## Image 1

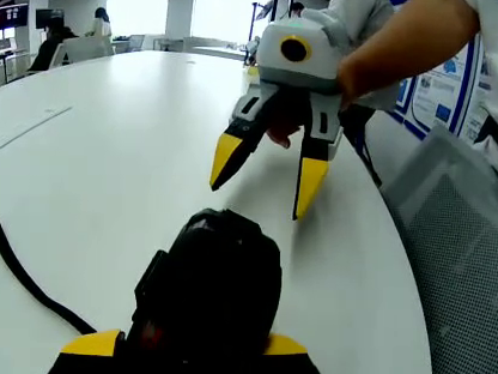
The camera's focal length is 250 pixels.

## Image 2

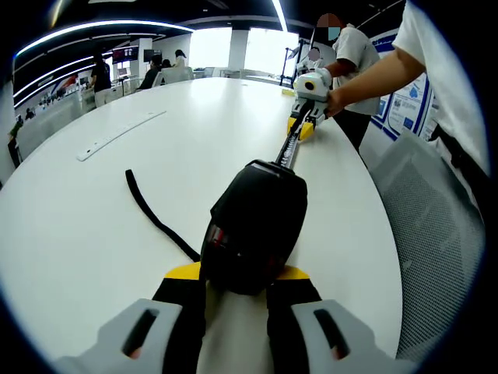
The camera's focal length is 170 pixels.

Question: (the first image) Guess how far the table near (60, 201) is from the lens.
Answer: 18.6 centimetres.

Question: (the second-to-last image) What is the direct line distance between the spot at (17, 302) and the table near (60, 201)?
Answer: 11.1 centimetres.

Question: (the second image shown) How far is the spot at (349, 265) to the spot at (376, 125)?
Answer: 238.4 centimetres.

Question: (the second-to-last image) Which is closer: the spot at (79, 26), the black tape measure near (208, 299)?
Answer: The black tape measure near (208, 299).

